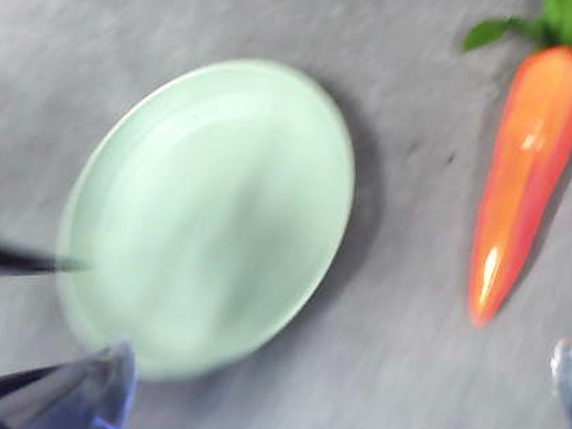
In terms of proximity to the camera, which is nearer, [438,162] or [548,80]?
[548,80]

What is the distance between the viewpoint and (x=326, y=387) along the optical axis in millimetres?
324

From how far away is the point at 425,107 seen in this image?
1.195 ft

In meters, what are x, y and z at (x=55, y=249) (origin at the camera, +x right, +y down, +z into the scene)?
(-0.160, 0.025, 0.447)

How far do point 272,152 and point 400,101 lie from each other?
8.7cm

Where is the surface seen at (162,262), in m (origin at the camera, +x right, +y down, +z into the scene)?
(-0.079, 0.031, 0.402)

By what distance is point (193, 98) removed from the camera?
44.0 cm

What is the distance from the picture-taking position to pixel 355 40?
0.41 m

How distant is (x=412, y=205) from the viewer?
1.128ft

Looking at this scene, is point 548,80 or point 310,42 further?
point 310,42

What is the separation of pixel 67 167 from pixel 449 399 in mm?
326

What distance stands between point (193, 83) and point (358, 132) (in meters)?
0.12

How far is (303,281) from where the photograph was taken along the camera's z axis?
35.1cm

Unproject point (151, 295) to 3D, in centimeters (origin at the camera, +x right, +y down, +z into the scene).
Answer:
(-8.4, 5.1, 39.5)

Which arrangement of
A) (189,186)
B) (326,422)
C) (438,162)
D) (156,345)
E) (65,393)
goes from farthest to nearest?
1. (189,186)
2. (156,345)
3. (438,162)
4. (326,422)
5. (65,393)

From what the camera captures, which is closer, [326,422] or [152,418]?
[326,422]

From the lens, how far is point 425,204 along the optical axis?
340 mm

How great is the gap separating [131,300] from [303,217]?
0.410 feet

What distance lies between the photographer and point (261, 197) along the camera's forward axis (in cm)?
38.8

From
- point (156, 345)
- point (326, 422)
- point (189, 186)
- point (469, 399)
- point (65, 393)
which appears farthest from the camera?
point (189, 186)

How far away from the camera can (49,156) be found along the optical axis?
488 mm

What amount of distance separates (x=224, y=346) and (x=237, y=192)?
9.9 cm

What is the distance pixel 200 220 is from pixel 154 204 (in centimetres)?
4.1
